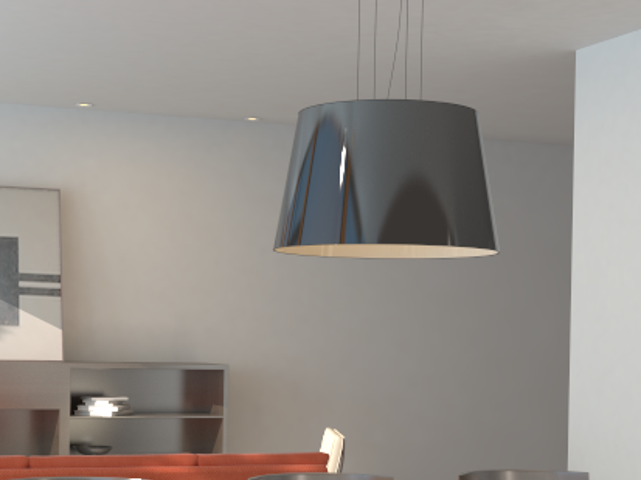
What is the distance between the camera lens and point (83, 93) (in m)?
10.2

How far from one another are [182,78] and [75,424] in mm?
2885

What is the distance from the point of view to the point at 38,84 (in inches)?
385

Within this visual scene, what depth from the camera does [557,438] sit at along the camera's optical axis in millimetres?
12436

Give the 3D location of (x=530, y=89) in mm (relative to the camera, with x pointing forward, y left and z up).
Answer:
(9855, -1454, 1043)

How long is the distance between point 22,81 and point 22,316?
5.86 feet

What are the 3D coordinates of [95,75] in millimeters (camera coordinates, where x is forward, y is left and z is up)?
(9426, 1541, 1123)

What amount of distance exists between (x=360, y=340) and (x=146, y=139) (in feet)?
8.19

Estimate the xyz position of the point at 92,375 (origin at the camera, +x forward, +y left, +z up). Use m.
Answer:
(10.60, 1.78, -1.05)

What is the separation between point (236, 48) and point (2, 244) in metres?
2.85

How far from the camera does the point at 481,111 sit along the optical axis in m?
10.8

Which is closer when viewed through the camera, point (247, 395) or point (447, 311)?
point (247, 395)

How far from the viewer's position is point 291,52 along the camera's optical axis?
8.63 meters

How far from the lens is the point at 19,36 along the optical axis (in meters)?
8.22

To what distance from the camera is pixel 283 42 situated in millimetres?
8368

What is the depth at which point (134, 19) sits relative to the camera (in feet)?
25.5

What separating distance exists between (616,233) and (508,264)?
168 inches

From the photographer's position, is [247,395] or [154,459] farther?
[247,395]

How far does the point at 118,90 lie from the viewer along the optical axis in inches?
394

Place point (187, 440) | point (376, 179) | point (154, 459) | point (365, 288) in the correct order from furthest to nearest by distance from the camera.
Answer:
point (365, 288)
point (187, 440)
point (154, 459)
point (376, 179)

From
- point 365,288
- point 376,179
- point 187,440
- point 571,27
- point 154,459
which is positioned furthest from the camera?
point 365,288

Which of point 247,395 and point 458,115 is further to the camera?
point 247,395

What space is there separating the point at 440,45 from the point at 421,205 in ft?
17.5
